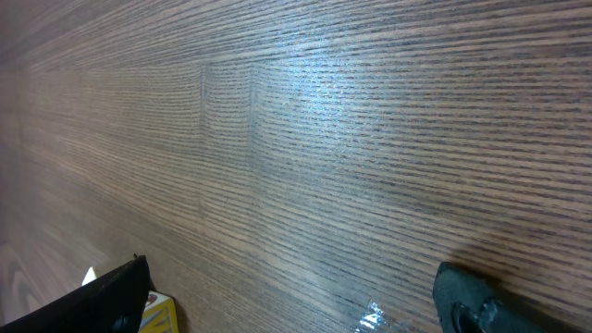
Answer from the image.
For pixel column 576, row 230 versus pixel column 219, row 66, the deeper object is pixel column 219, row 66.
Judging by eye, pixel column 336, row 18 is 0.101 m from the camera.
For pixel column 402, row 240 versus pixel column 23, row 240, closer to the camera is pixel column 402, row 240.
Out of pixel column 395, row 123 and pixel column 276, row 154, closest to the camera is pixel column 395, row 123.
